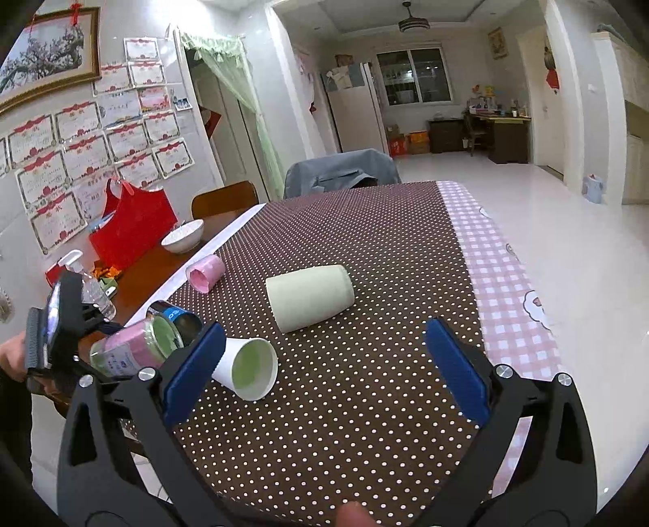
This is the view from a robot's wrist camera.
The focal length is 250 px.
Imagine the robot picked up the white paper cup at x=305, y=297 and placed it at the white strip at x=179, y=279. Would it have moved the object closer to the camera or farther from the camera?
Farther.
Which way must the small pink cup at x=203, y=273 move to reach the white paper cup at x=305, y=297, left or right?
Right.
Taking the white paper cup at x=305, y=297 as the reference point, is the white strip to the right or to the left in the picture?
Left.
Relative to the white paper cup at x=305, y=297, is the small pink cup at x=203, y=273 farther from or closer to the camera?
Farther.
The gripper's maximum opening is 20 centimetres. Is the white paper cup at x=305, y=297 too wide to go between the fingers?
No.
